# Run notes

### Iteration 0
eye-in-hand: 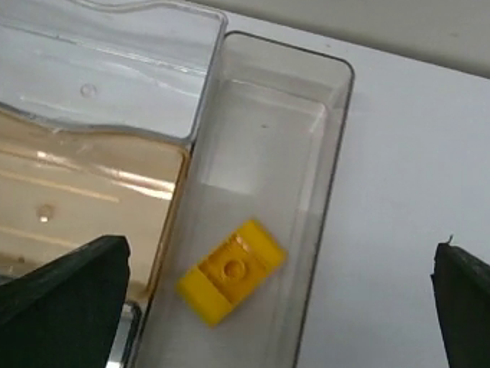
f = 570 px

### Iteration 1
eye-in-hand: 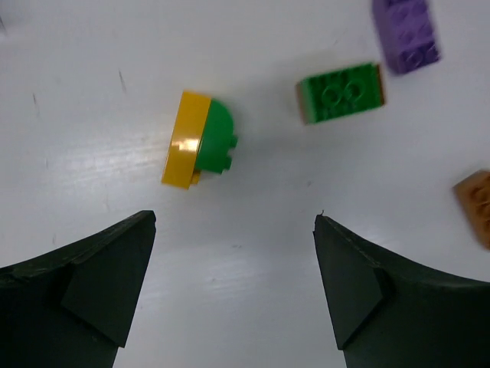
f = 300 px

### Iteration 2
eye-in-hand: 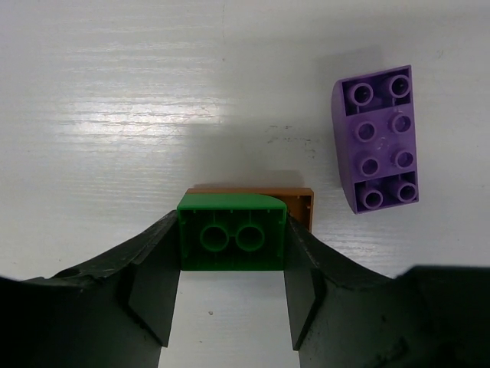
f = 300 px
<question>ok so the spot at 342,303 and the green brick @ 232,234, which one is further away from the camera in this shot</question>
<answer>The green brick @ 232,234</answer>
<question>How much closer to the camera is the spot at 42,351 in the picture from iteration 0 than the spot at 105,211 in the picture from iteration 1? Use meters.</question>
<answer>0.126 m</answer>
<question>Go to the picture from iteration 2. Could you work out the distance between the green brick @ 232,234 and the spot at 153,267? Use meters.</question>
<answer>Approximately 0.042 m</answer>
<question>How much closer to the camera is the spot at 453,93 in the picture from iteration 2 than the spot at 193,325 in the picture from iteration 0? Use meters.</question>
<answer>0.184 m</answer>
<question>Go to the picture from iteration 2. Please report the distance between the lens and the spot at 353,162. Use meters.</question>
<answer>Approximately 0.139 m</answer>
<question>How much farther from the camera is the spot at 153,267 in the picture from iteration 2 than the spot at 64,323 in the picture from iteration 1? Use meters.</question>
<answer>0.024 m</answer>
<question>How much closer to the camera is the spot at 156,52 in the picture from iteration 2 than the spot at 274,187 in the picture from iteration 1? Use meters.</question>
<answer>0.098 m</answer>
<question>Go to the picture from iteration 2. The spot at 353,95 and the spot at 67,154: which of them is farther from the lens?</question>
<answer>The spot at 67,154</answer>
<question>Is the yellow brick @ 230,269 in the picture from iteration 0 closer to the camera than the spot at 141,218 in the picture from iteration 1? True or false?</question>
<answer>False</answer>
